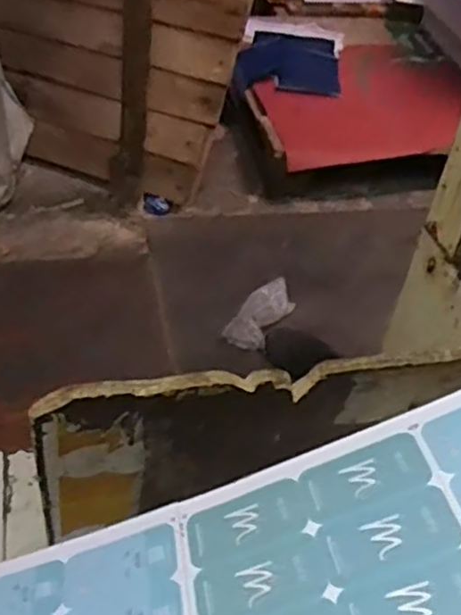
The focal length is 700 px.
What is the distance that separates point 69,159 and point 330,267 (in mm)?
779

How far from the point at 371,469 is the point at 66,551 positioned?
0.259 meters

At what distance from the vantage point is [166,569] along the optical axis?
1.674 ft

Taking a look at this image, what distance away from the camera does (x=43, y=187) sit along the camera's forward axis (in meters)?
1.696

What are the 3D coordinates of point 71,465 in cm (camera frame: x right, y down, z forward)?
(-16.2, 16.2, 69.3)

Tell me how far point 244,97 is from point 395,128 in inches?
16.77

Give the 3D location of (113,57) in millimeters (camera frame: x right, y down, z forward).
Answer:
(-282, -587, 1750)

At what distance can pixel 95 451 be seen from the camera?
689 mm

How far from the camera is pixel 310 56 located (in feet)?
7.027

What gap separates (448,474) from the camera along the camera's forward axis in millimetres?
484

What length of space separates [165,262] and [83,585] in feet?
3.413

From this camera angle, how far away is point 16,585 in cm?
53.7

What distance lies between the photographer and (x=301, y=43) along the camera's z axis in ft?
7.226

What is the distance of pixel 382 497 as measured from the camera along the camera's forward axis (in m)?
0.492

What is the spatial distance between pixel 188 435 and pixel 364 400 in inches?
7.43

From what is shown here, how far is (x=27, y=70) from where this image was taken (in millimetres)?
1769

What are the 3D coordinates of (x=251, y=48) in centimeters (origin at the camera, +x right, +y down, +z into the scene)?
(5.9, -73.1, 211.6)

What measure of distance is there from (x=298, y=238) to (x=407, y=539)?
1.146 metres
